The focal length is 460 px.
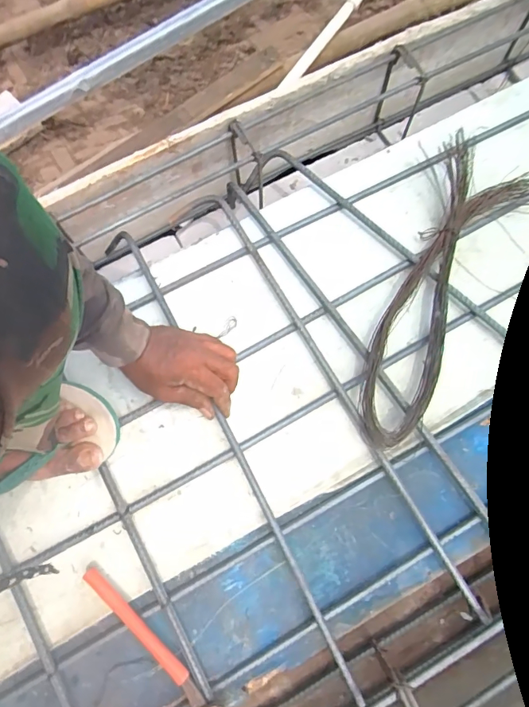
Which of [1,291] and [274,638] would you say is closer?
[1,291]

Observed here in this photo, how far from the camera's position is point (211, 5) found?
1.176 meters

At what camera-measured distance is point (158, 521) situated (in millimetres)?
532

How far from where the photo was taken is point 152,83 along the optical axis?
125.9cm

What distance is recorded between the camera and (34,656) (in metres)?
0.481

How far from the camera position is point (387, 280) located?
2.123 feet

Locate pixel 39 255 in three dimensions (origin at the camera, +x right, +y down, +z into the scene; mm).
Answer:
(-88, -38, 176)

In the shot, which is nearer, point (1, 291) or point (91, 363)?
point (1, 291)

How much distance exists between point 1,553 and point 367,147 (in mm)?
824

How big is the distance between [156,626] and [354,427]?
13.15 inches

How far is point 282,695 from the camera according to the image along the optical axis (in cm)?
55.7

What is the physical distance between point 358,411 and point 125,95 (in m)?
1.134

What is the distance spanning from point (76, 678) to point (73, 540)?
14.8cm

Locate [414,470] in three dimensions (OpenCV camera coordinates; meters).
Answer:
(0.186, 0.146, 0.574)

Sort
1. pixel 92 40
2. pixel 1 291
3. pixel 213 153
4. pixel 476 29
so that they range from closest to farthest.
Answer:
pixel 1 291
pixel 213 153
pixel 476 29
pixel 92 40

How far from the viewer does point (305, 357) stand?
603mm

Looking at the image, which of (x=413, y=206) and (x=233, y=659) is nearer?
(x=233, y=659)

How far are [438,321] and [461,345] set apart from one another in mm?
55

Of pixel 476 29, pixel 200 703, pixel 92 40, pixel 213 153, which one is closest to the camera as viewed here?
pixel 200 703

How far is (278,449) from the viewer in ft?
1.860

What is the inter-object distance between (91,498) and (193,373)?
20.3 centimetres

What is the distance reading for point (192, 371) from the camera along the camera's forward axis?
0.511m

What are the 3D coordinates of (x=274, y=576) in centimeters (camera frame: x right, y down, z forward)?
(1.2, 26.4, 52.5)
